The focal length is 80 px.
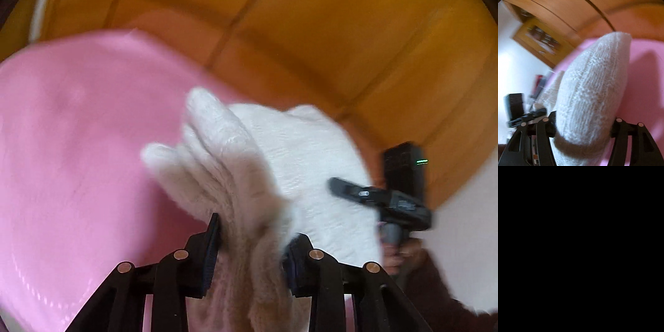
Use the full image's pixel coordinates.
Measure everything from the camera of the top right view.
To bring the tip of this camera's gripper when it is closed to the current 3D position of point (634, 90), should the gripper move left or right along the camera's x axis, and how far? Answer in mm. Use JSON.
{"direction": "right", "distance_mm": 116}

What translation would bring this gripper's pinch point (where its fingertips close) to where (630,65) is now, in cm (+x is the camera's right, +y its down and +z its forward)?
(13.7, -9.1, 5.7)

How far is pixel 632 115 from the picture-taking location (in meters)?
0.120

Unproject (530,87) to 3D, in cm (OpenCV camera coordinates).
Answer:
(-142.2, 11.9, 187.4)

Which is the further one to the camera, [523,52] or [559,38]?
[559,38]

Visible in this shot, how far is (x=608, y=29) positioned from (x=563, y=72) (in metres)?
0.342

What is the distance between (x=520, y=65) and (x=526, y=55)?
0.302 meters

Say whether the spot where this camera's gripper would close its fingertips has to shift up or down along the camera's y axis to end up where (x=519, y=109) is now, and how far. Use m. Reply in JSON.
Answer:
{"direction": "down", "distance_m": 0.044}

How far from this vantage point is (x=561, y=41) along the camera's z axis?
1882 millimetres

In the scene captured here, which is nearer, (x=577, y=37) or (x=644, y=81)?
(x=644, y=81)

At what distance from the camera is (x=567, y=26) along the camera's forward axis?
52.9 centimetres

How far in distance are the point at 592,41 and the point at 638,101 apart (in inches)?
17.82

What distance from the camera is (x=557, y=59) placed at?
2.066 metres

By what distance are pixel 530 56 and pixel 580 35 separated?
1.671 meters

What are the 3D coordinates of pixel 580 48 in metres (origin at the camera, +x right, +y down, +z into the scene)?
(-0.006, -0.243, 0.520)

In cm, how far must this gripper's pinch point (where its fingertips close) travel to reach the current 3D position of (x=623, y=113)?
8.9

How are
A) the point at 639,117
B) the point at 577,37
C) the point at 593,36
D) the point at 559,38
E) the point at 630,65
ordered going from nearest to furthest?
the point at 639,117, the point at 630,65, the point at 593,36, the point at 577,37, the point at 559,38

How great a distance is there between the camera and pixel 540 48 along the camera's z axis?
66.50 inches

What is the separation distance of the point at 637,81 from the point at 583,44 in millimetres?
469

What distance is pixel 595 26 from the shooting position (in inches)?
14.99

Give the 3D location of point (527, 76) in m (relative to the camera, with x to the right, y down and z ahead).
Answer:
(-1.417, -0.186, 1.743)

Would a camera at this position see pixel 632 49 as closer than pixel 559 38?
Yes

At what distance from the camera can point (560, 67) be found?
0.539 m

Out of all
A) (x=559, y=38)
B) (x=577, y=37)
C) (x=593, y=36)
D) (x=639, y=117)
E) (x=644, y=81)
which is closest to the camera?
(x=639, y=117)

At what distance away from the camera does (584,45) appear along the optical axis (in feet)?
1.618

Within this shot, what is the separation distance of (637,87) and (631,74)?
43 millimetres

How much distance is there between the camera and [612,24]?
0.928 feet
